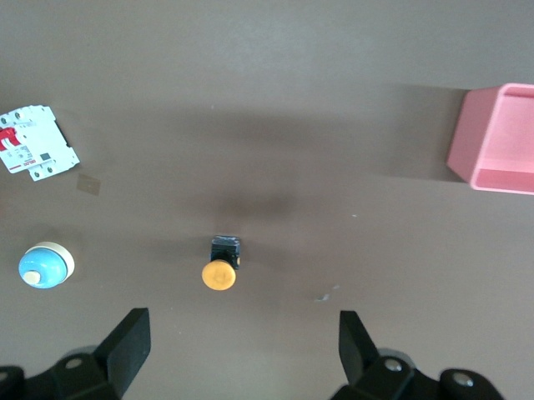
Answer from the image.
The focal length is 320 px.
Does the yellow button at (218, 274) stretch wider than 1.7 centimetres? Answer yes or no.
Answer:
Yes
